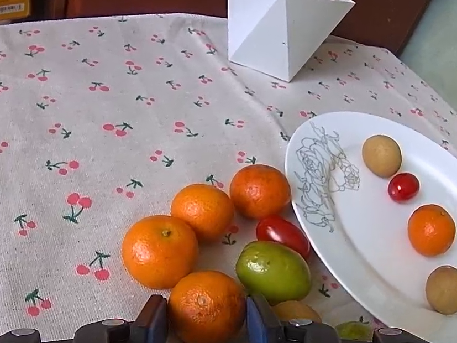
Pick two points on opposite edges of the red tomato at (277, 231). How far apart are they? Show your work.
Real span ≈ 2.9 cm
Opposite edges: (258, 223), (310, 245)
Span in pixels = √((310 - 258)² + (245 - 223)²) = 56 px
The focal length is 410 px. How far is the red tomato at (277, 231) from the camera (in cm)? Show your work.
Depth = focal length × real span / span in pixels = 410 × 2.9 / 56 = 21.2 cm
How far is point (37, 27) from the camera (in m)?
0.303
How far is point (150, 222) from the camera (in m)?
0.176
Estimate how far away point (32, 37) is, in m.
0.291
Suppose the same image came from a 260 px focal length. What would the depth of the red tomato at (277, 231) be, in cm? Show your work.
Depth = focal length × real span / span in pixels = 260 × 2.9 / 56 = 13.5 cm
